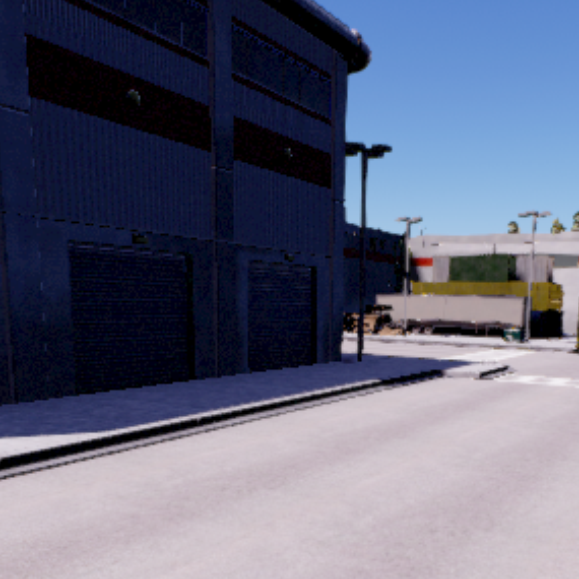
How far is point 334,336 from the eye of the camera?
102ft

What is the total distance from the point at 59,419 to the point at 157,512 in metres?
7.05

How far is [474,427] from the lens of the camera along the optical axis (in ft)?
52.6

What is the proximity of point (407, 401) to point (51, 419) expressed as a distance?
1056 cm

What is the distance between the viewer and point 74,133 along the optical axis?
795 inches

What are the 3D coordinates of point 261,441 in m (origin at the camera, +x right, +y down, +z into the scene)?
(-0.61, 3.46, 14.31)

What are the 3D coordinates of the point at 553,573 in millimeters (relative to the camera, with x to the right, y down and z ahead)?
(3117, 3337, 6883)

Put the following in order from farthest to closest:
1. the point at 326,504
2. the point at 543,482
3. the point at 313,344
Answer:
the point at 313,344 > the point at 543,482 > the point at 326,504

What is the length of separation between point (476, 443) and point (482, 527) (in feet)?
18.8

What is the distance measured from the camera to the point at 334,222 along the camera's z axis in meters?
31.2

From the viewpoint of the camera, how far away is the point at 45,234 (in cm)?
1924

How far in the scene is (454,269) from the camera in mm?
67341

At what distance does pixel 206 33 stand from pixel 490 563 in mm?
21715

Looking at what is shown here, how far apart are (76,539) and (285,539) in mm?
2710

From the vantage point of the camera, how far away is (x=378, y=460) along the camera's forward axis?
12557 mm

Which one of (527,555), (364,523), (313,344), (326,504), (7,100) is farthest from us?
(313,344)

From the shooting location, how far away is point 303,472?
11.6 metres

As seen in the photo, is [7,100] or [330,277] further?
[330,277]

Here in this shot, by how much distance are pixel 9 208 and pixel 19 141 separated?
174cm

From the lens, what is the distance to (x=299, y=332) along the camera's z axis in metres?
29.8

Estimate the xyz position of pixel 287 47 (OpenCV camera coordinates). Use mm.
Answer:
(152, -9192, 28621)

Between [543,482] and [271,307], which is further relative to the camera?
[271,307]

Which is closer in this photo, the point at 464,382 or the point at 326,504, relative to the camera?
the point at 326,504
